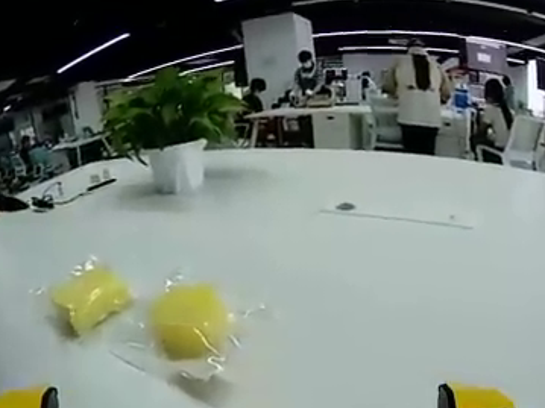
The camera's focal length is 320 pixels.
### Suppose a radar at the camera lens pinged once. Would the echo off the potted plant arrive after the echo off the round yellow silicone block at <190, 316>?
Yes

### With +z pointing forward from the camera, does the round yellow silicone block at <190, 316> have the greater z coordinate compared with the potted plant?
No

